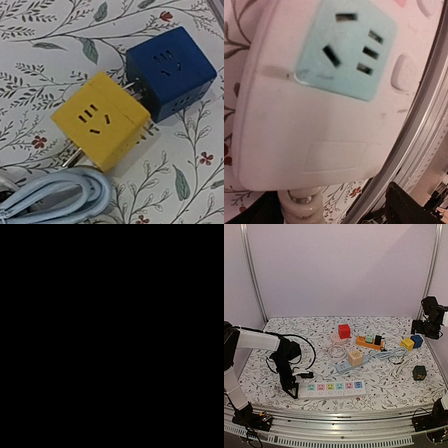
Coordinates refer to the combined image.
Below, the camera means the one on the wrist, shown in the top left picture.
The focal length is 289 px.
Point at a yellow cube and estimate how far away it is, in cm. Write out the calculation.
Pixel: (100, 121)
Edge pixels: (77, 146), (129, 93)
Span in pixels = sqrt((129 - 77)**2 + (146 - 93)**2) = 74 px
True span ~ 5.8 cm
Distance from the camera = focal length * true span / span in pixels = 289 * 5.8 / 74 = 22.7 cm
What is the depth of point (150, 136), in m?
0.282
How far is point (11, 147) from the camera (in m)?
0.279
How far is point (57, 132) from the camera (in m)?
0.282
